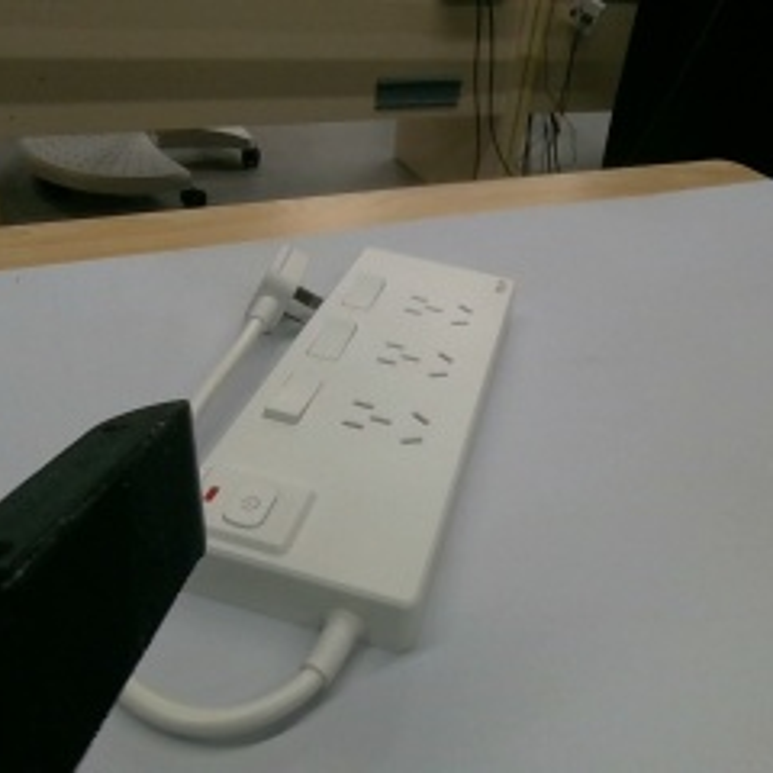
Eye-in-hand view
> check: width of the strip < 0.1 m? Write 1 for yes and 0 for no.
1
